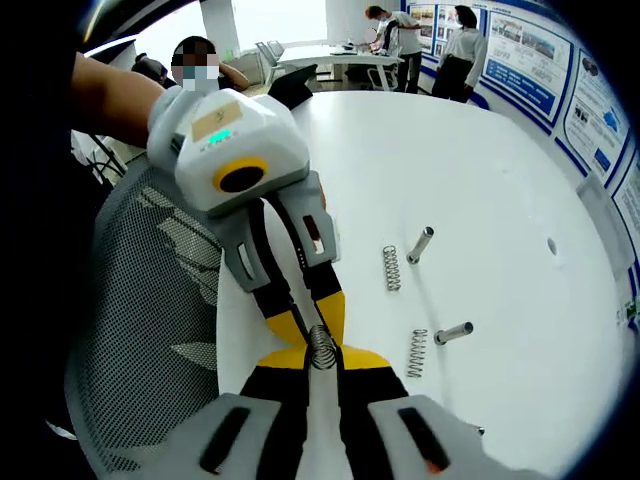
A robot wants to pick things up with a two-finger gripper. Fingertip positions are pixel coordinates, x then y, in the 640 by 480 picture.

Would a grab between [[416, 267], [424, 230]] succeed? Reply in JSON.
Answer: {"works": true}

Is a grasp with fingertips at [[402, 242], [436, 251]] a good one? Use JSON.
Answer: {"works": true}

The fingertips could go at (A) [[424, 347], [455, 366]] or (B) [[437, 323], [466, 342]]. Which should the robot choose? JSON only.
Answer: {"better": "B", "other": "misses"}

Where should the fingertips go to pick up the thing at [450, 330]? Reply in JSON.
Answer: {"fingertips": [[439, 326], [464, 339]]}

